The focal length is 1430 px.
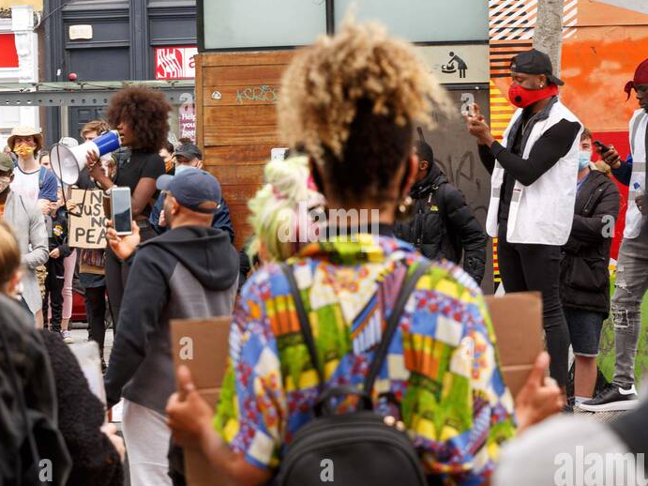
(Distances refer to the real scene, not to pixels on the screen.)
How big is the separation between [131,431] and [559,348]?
10.2 feet

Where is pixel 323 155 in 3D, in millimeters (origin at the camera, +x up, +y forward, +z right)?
(189, 3088, -2)

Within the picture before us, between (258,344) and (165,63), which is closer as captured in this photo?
(258,344)

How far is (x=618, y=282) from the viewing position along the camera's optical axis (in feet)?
29.0

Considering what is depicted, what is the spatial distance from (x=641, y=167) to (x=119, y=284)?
3.09 m

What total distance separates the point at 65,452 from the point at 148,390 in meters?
2.45

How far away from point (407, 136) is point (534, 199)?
5150 mm

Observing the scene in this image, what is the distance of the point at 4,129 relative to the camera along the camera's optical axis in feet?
83.3

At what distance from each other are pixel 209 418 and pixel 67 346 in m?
1.07

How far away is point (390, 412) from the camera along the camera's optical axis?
2.91 metres

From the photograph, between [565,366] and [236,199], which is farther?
[236,199]

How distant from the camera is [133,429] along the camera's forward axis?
19.7 feet

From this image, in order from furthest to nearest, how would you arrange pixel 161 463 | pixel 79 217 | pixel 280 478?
pixel 79 217 > pixel 161 463 > pixel 280 478

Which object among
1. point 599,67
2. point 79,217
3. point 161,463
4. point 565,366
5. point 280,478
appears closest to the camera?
point 280,478

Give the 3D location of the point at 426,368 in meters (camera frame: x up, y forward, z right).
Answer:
(-0.26, 2.91, 0.21)

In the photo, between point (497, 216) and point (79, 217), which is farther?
point (79, 217)

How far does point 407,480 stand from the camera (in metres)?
2.78

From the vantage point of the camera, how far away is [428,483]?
293cm

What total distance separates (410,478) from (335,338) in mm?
328

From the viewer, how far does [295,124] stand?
3.12 metres

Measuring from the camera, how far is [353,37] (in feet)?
10.2

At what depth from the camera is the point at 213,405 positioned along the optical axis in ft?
11.6

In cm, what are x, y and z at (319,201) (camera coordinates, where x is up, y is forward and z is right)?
(12, 400, -1)
